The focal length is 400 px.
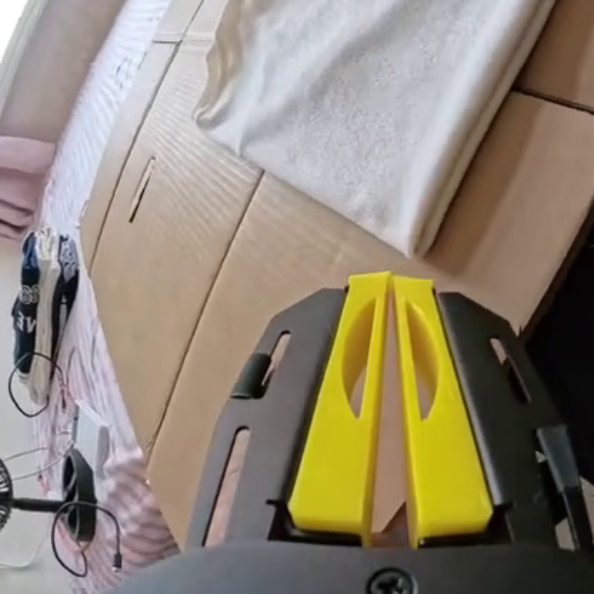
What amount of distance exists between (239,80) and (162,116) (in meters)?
0.353

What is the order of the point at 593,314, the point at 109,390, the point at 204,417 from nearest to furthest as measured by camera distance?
the point at 593,314 < the point at 204,417 < the point at 109,390

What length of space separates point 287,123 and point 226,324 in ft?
0.728

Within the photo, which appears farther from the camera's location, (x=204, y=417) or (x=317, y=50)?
(x=204, y=417)

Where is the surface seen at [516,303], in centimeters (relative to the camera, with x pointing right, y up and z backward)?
(13.2, -0.5, -22.0)

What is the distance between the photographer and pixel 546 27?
216 millimetres

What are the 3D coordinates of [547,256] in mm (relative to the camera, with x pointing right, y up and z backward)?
(149, 24, -208)

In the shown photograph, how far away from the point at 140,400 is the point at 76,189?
1.275 metres

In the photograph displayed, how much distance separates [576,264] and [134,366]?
2.107 ft

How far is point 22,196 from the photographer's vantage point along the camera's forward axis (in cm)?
242.9

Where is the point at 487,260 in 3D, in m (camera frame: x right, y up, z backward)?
(0.121, 0.023, -0.237)

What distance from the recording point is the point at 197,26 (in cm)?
74.3

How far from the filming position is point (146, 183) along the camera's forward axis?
748mm

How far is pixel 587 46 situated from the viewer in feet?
0.630

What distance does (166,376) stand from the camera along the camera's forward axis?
0.551 m

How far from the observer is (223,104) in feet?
1.666

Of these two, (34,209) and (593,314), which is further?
(34,209)

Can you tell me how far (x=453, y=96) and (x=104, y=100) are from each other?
174.7 centimetres

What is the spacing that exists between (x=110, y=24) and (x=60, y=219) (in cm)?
162.8

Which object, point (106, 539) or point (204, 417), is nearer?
point (204, 417)

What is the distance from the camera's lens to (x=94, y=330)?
917 millimetres

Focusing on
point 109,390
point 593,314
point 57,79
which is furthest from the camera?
point 57,79

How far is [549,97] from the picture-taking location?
214 mm
